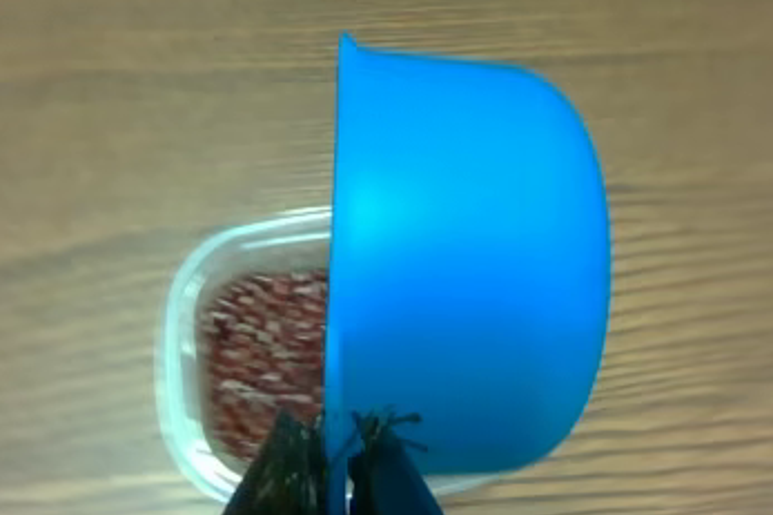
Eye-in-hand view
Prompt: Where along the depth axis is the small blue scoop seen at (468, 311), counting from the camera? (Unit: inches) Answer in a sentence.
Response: Along the camera's viewing axis, the small blue scoop seen at (468, 311) is 4.2 in out.

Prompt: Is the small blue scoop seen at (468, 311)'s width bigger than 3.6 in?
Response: nope

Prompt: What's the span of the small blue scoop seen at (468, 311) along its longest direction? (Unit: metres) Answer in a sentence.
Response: The length of the small blue scoop seen at (468, 311) is about 0.068 m.

